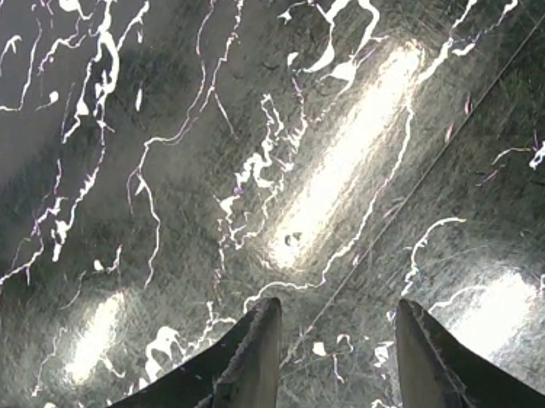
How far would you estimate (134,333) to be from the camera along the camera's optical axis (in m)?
0.312

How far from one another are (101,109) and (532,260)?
0.704 ft

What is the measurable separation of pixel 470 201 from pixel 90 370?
0.802ft

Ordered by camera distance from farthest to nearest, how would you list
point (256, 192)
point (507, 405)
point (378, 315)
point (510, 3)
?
point (256, 192), point (378, 315), point (510, 3), point (507, 405)

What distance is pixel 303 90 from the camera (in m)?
0.231

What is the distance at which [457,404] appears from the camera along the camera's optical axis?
7.7 centimetres

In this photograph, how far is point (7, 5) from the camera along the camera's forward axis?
319 millimetres

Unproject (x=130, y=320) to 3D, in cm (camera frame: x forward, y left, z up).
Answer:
(31.2, 7.5, -6.2)

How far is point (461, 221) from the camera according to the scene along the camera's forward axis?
0.204 metres

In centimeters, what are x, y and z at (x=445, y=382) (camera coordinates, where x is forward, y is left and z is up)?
(8.6, -2.7, -2.8)

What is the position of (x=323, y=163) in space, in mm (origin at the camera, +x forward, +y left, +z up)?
(232, -21, 16)

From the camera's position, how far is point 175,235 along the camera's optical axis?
28.3cm

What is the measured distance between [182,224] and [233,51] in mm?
85

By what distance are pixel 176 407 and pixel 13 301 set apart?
322mm

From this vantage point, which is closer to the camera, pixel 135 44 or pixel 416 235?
pixel 416 235

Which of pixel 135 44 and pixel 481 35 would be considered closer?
pixel 481 35

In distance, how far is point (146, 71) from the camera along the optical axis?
0.903ft

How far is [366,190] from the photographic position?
0.223 m

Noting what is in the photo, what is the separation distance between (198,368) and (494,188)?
138mm

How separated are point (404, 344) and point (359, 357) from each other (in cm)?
11.5

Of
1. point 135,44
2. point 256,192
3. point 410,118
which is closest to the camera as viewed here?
point 410,118

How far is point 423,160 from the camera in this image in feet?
0.683

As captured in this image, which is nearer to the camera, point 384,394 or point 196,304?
point 384,394
